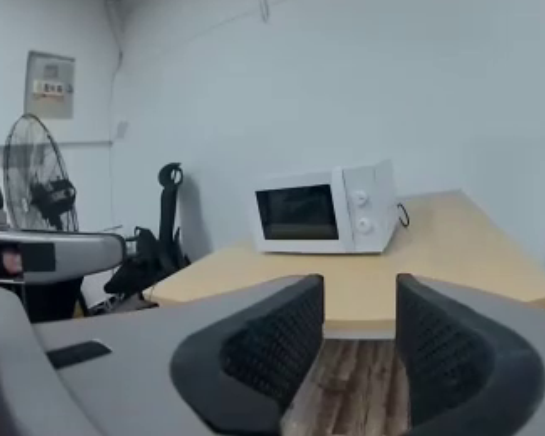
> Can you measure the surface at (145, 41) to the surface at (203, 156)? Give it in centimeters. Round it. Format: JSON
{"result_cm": 140}
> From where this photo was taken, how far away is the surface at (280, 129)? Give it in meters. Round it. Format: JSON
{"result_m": 1.64}
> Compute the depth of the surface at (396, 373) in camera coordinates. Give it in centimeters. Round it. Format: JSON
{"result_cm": 114}
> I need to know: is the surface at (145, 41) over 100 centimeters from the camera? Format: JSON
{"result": true}
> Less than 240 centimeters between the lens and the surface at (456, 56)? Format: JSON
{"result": true}
